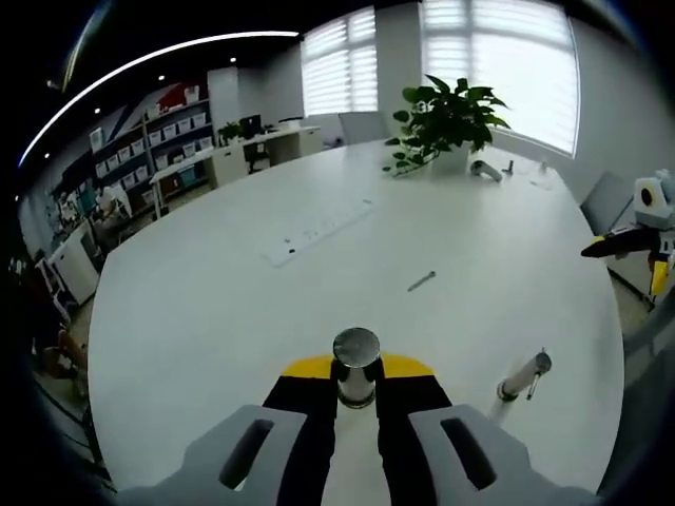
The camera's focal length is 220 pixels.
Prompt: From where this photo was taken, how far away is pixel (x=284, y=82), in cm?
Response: Somewhere near 336.6 cm.

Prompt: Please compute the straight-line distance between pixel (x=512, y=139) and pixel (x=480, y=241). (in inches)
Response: Roughly 82.6 in in a straight line.

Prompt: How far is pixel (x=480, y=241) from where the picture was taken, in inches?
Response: Looks like 13.9 in.

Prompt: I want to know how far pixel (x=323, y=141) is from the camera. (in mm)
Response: Close to 3343 mm.

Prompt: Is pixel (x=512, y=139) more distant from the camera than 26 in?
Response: yep

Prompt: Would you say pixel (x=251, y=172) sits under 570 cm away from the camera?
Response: yep

